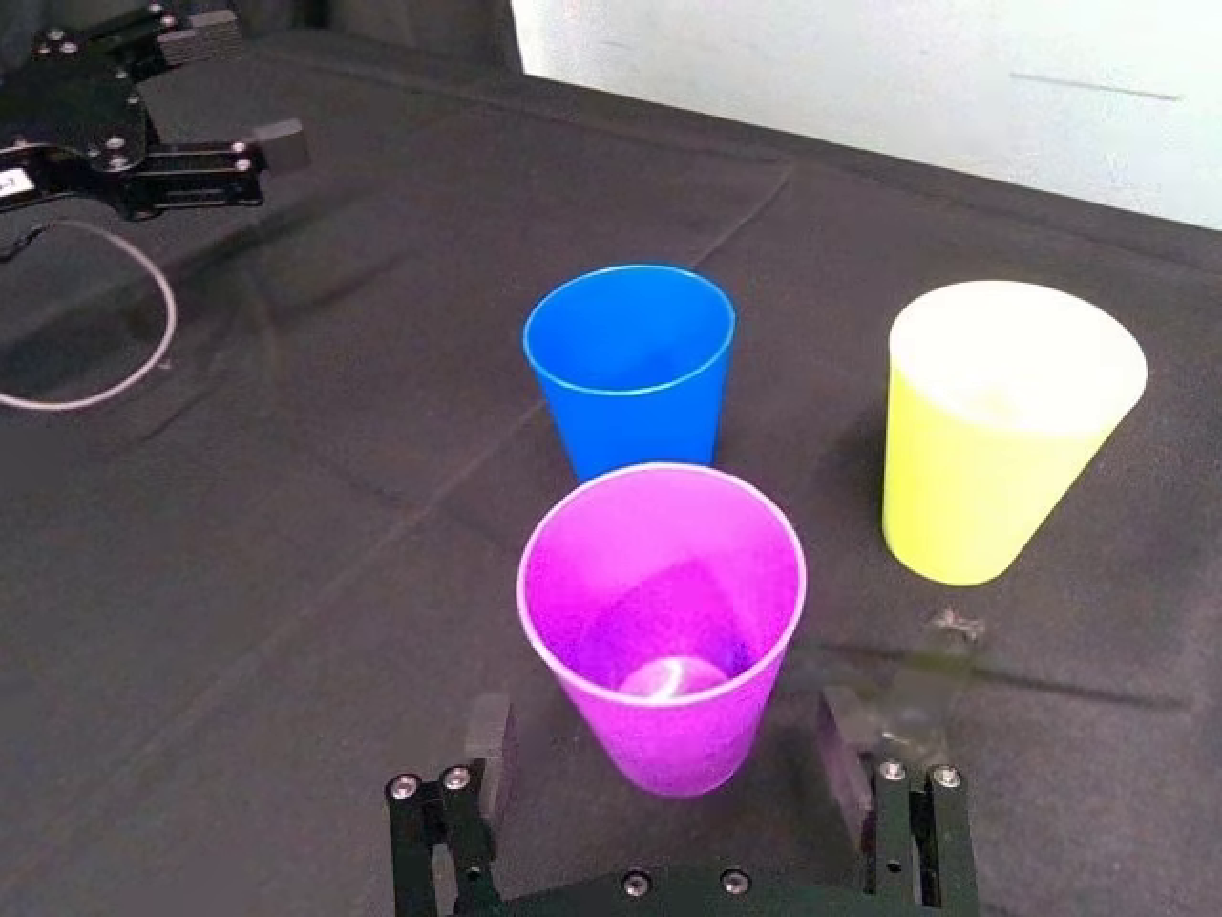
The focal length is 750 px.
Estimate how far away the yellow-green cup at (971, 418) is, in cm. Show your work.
Actual span ≈ 8.9 cm
Edges: (885, 529), (1068, 294)
Span in the image = √((1068 − 885)² + (529 − 294)²) = 298 px
Distance = focal length × actual span / span in the image = 750 × 8.9 / 298 = 22.4 cm
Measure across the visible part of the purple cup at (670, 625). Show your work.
Actual span ≈ 6.0 cm
Edges: (520, 568), (778, 667)
Span in the image = √((778 − 520)² + (667 − 568)²) = 276 px
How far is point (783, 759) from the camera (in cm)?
21.7
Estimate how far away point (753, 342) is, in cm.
34.3
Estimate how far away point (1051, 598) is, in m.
0.242
